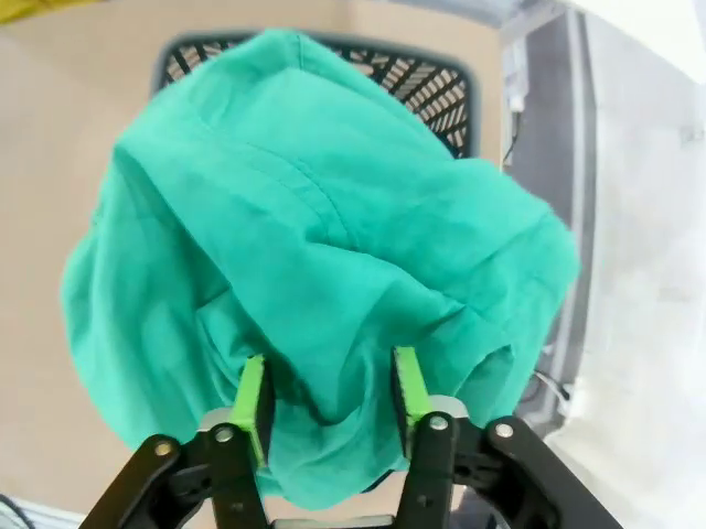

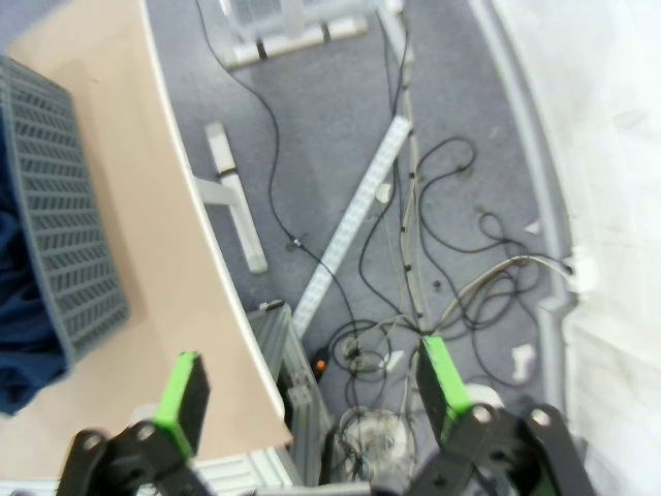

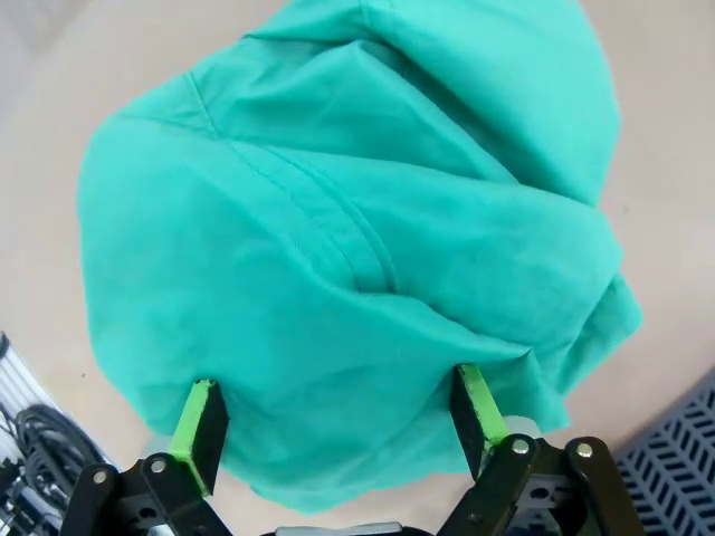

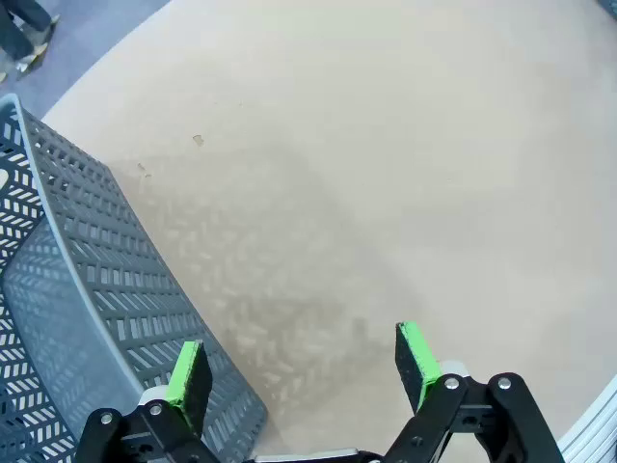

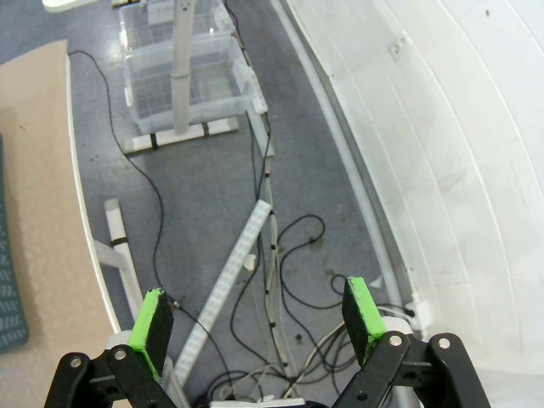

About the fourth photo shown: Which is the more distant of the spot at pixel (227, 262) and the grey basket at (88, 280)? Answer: spot at pixel (227, 262)
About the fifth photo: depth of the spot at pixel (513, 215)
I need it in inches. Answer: 28.3
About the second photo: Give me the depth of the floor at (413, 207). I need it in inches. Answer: 48.1
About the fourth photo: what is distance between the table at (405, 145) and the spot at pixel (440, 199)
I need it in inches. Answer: 2.0
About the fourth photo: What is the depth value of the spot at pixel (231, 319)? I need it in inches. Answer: 10.1
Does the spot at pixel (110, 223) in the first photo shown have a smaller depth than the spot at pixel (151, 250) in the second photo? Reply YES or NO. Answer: YES.
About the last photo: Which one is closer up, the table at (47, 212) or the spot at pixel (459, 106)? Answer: table at (47, 212)
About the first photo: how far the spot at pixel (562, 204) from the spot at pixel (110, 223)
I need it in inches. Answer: 62.5
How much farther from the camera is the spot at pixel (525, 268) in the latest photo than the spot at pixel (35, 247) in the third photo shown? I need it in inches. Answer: 19.1
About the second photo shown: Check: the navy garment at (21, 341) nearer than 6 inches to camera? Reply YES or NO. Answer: NO.
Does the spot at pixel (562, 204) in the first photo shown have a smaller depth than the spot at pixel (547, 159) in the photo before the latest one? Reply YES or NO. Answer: NO.
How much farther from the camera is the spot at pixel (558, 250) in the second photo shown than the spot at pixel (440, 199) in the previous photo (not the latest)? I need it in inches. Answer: 38.3
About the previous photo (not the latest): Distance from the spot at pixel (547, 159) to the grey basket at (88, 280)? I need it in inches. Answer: 13.4
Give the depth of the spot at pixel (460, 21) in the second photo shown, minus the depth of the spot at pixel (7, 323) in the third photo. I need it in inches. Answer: 35.6
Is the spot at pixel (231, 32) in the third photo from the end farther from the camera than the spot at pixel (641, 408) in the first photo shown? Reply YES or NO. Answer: NO.
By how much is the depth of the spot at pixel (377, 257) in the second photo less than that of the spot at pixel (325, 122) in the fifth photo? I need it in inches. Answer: 8.1
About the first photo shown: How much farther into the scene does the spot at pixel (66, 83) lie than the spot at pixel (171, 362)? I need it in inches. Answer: 5.5
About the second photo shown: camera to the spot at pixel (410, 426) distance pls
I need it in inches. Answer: 51.8
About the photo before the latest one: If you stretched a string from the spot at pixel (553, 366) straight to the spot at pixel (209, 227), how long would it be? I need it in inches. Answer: 12.0
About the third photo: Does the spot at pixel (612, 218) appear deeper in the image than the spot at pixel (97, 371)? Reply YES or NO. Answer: NO.
